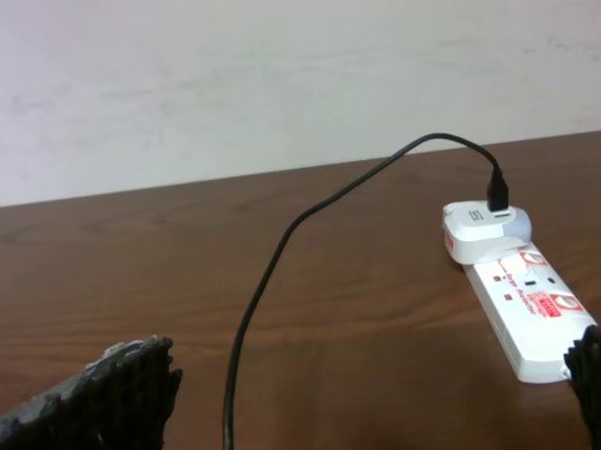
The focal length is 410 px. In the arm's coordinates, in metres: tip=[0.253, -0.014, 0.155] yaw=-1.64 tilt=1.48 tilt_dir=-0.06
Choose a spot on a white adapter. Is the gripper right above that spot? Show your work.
White adapter: pixel (486, 233)
Spot straight below the gripper: below the image
Error right in the image ≈ 0.093 m
Error up in the image ≈ 0.231 m
Image right, in the arm's axes = (cos(yaw), sin(yaw)) = (cos(-1.64), sin(-1.64)) = (-0.069, -0.998)
Image up, in the arm's axes = (-sin(yaw), cos(yaw)) = (0.998, -0.069)
Move = error right · image right + error up · image up = 0.093 · (-0.069, -0.998) + 0.231 · (0.998, -0.069) = (0.224, -0.109) m
Goal = tip + move = (0.253, -0.014) + (0.224, -0.109) = (0.477, -0.123) m
Distance to move = √(0.224² + (-0.109)²) = 0.249 m
Lined up (within 0.02 m)? 0.249 ≥ 0.02, so no
